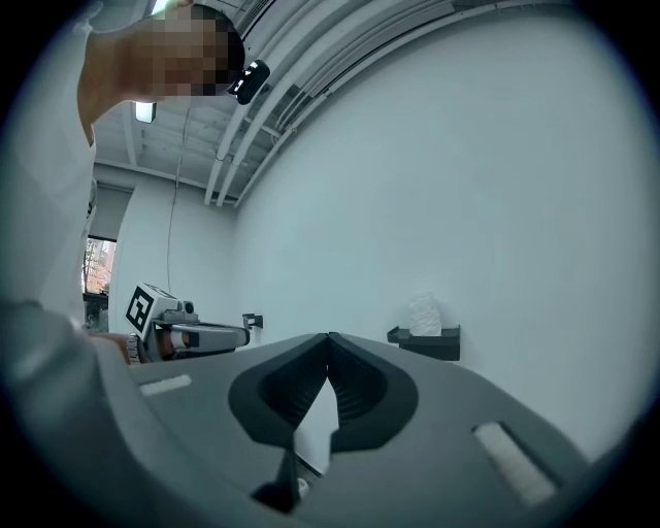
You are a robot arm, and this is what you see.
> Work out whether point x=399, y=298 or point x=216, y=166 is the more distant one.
point x=216, y=166
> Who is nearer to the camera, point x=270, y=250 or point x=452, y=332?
point x=452, y=332
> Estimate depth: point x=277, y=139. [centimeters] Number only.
122.2
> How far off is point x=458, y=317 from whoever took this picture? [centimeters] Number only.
31.0
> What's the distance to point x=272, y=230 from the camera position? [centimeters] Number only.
111.0
